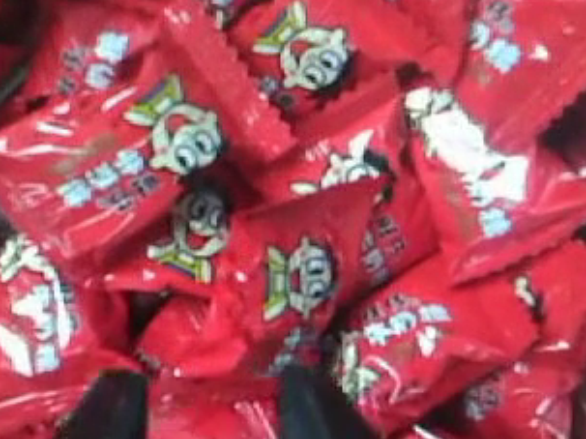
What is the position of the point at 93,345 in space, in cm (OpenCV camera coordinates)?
(-3.2, 2.1, 15.4)

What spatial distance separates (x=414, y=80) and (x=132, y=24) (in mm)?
48

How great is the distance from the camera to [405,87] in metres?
0.162

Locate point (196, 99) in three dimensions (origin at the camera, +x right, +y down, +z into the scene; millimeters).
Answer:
(-14, -18, 141)

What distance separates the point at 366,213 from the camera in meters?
0.155

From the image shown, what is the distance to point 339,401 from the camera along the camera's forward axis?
0.107m

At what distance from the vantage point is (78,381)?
0.108m

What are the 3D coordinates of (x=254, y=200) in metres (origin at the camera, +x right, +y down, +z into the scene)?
(-0.006, -0.003, 0.157)

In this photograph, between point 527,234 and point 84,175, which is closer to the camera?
point 84,175

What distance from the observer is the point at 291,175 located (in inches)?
6.12

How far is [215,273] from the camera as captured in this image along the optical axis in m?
0.154

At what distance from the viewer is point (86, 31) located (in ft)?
0.473

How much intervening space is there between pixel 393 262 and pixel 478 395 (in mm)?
26

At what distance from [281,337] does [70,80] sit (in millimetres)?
51

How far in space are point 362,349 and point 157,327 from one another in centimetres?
3.4

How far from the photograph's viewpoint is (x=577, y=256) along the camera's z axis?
156mm

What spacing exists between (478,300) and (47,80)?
78 mm

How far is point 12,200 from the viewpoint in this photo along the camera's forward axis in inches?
5.57

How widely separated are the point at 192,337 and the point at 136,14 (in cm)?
5.3
